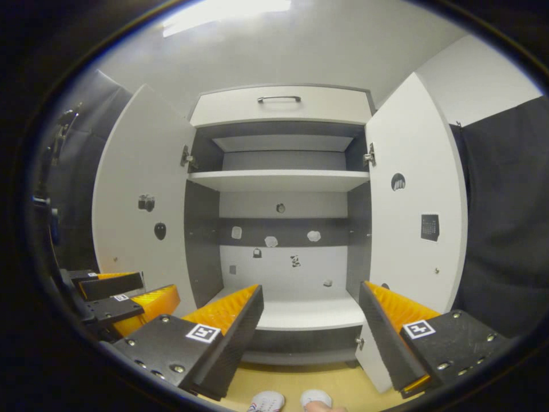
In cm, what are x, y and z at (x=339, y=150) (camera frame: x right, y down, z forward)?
(24.0, -24.6, 64.0)

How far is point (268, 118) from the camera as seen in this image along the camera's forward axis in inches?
16.19

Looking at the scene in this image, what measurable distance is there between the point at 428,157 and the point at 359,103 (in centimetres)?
33.6

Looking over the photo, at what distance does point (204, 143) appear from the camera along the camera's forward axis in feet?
1.672

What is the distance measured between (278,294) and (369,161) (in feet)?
1.935

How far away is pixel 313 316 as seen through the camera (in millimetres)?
430

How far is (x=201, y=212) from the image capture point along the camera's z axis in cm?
53.7

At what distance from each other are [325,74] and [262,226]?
4.891ft

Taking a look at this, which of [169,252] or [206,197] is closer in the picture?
[169,252]

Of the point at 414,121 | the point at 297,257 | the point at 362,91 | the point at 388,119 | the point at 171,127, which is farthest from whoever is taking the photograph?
the point at 297,257

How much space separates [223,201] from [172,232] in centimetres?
35.0

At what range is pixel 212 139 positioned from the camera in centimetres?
55.5

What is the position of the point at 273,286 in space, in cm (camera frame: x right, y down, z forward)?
(-1.7, 35.6, 65.4)

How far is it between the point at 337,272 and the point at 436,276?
0.524 m

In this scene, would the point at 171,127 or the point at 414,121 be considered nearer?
the point at 414,121

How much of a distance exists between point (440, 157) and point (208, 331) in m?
0.294

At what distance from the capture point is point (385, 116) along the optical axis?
284mm

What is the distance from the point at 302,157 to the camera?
68.0cm

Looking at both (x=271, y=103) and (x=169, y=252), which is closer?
(x=169, y=252)

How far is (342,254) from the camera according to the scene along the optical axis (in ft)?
2.103

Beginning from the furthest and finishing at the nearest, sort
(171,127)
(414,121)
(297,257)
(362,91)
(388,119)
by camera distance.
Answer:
(297,257) → (362,91) → (171,127) → (388,119) → (414,121)

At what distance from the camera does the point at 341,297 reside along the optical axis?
53.6 cm

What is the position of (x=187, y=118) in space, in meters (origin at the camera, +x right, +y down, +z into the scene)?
(-0.264, -0.279, 0.430)
